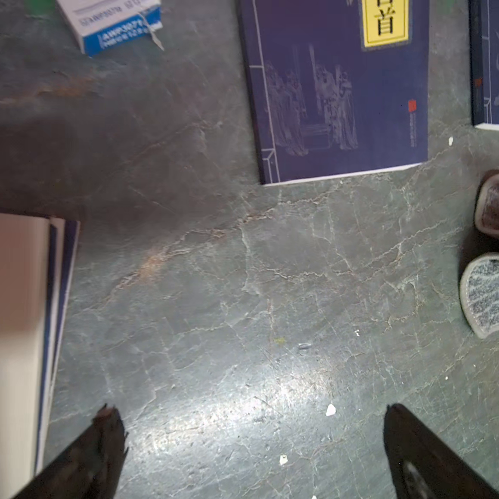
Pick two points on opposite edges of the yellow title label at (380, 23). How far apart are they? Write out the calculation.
True span ≈ 3.2 cm
Edges: (362, 23), (409, 23)
Span in pixels = 409 - 362 = 47 px
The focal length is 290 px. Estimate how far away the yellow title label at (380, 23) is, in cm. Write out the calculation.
Distance from the camera = focal length · true span / span in pixels = 290 · 3.2 / 47 = 19.7 cm
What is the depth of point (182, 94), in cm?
18.0
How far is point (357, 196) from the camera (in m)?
0.227
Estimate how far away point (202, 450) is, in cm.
19.1
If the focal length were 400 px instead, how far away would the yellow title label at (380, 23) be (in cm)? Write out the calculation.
Distance from the camera = focal length · true span / span in pixels = 400 · 3.2 / 47 = 27.2 cm
